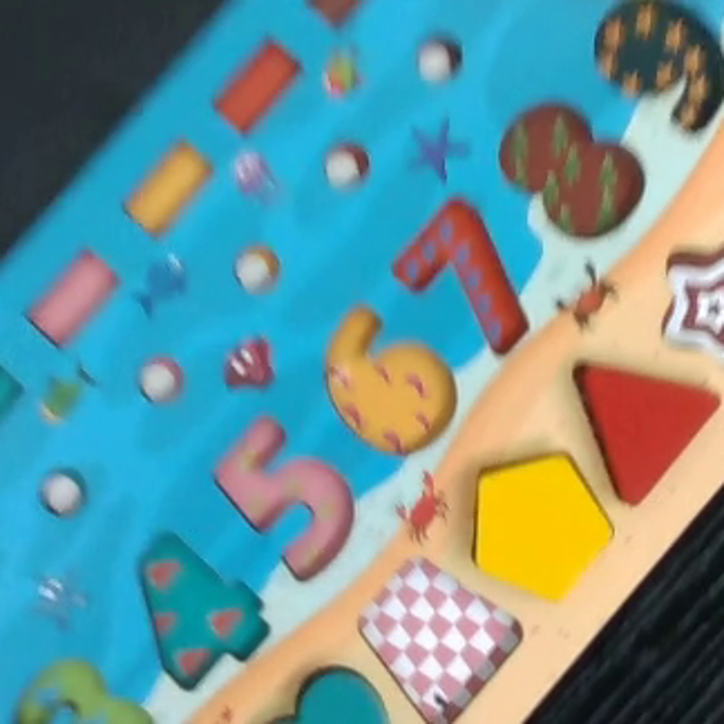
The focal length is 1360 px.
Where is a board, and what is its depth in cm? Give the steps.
Location: (313, 211)
Edge pixels: (166, 79), (682, 531)
Size in the image = sqrt((682 - 166)**2 + (531 - 79)**2) = 686 px
Actual size ~ 17.2 cm
Depth = focal length * actual size / size in the image = 1360 * 17.2 / 686 = 34.1 cm
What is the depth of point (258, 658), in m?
0.330
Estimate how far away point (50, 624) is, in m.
0.335
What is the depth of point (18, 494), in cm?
34.1
